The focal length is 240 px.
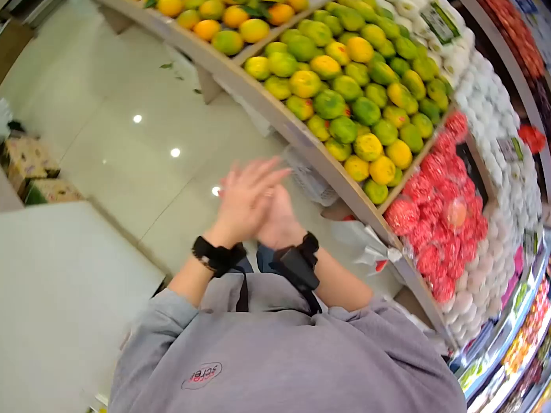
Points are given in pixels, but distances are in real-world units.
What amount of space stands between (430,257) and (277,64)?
28.80 inches

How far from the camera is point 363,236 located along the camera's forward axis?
2.644 feet

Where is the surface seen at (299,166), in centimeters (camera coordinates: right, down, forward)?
(11.6, -18.9, 112.1)

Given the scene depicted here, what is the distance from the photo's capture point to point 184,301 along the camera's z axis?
324 mm

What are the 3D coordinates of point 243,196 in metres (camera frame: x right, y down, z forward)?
(-0.049, -0.016, 0.368)

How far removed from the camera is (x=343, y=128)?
1.863 feet

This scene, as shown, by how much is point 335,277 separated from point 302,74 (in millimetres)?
476

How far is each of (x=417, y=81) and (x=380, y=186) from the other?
1.185 feet

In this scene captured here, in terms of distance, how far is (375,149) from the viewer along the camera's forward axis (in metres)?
0.581

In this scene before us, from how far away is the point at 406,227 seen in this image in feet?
2.102

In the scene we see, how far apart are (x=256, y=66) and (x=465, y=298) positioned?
116.9 centimetres

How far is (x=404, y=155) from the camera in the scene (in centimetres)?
60.6

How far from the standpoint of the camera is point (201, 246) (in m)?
0.352

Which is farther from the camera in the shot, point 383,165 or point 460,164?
point 460,164

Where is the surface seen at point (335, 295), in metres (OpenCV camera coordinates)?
(0.093, 0.132, 0.338)

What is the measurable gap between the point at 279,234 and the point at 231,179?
132mm

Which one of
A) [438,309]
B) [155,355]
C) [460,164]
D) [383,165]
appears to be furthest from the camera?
[438,309]

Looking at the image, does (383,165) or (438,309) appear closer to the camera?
(383,165)

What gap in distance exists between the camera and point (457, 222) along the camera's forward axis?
24.64 inches

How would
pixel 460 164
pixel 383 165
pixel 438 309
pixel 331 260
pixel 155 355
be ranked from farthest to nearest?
pixel 438 309, pixel 460 164, pixel 383 165, pixel 331 260, pixel 155 355

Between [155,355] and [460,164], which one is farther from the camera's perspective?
[460,164]

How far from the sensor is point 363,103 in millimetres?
566

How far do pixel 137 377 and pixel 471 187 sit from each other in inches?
41.95
